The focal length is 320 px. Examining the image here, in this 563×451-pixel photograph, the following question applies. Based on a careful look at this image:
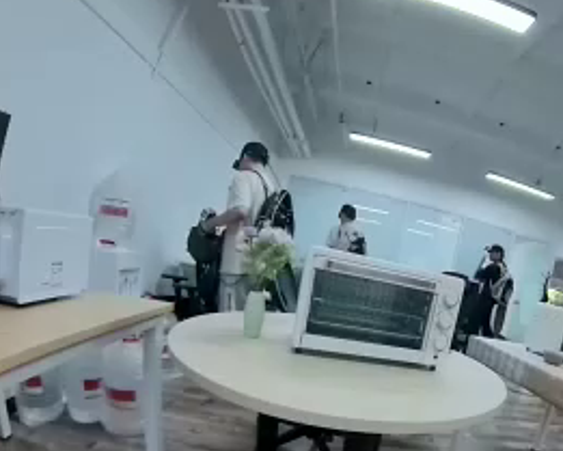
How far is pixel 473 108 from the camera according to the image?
501.0 cm

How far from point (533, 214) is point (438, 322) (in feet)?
21.562

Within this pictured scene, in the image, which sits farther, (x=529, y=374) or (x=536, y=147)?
(x=536, y=147)

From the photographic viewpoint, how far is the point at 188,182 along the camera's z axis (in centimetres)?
375.4

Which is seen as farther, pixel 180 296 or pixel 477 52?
pixel 477 52

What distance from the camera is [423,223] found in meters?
5.947

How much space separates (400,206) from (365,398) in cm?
590.2

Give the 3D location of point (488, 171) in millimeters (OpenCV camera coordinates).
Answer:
(3619, -1238, 5437)

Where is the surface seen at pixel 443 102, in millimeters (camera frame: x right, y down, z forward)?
(2456, -2208, 5205)

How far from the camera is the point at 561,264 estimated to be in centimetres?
503.7

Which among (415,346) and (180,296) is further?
(180,296)

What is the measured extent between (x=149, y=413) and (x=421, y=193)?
5.903 m

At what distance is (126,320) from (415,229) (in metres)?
5.707

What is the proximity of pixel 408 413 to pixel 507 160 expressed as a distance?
6764mm

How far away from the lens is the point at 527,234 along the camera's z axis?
17.930 ft

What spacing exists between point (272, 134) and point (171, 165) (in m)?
2.882

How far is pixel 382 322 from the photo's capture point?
0.849 m

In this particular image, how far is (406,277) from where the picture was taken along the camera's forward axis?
0.833m

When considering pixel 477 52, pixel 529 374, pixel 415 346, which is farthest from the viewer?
pixel 477 52

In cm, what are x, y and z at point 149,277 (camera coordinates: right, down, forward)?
(-124.0, 42.2, 327.1)

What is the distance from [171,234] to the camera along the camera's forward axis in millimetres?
3560

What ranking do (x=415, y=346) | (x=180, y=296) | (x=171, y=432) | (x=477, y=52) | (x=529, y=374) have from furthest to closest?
(x=477, y=52)
(x=180, y=296)
(x=171, y=432)
(x=529, y=374)
(x=415, y=346)

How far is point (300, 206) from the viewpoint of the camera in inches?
253.15
